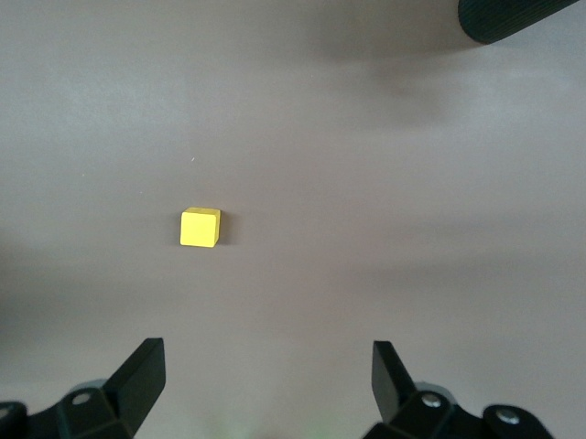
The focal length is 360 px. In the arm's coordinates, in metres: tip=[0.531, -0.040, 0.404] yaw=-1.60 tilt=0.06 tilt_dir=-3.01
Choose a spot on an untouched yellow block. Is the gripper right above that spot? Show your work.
Untouched yellow block: pixel (200, 229)
Going straight down, the gripper lands at: (283, 213)
Gap right in the picture: about -0.121 m
Gap up in the picture: about -0.014 m
Picture right, in the arm's axes = (cos(yaw), sin(yaw)) = (cos(-1.60), sin(-1.60)) = (-0.029, -1.000)
Picture up, in the arm's axes = (-sin(yaw), cos(yaw)) = (1.000, -0.029)
Move = gap right * picture right + gap up * picture up = -0.121 * (-0.029, -1.000) + (-0.014) * (1.000, -0.029) = (-0.010, 0.121) m
Target = tip + move = (0.531, -0.040) + (-0.010, 0.121) = (0.521, 0.081) m
Length of the move = sqrt((-0.010)^2 + 0.121^2) = 0.121 m
Lined up (within 0.02 m)? 0.121 >= 0.02, so no
